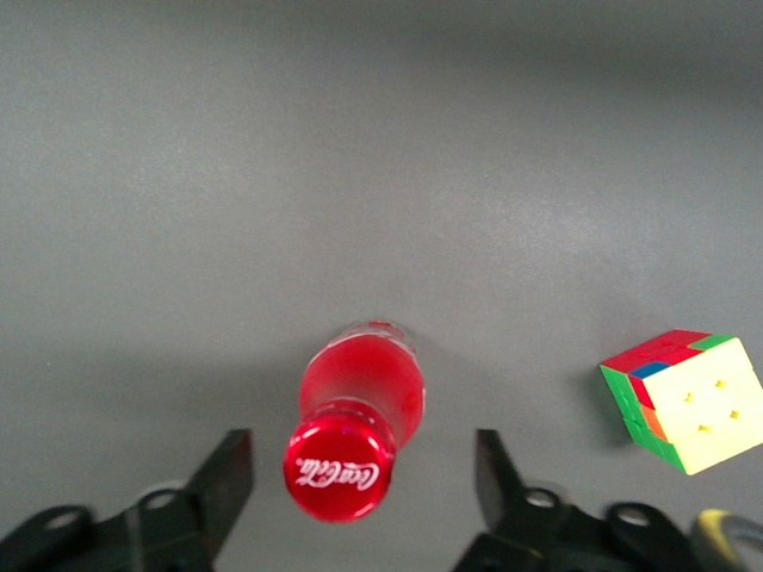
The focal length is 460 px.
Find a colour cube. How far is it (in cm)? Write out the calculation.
Location: (687, 390)
Edges: (662, 335), (719, 462)
Size in pixels = sqrt((719 - 662)^2 + (462 - 335)^2) = 139 px
Physical size: about 7.8 cm
Depth = focal length * physical size / size in pixels = 460 * 7.8 / 139 = 25.8 cm
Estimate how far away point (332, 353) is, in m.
0.189
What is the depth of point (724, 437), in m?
0.244
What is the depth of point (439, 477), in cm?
30.0
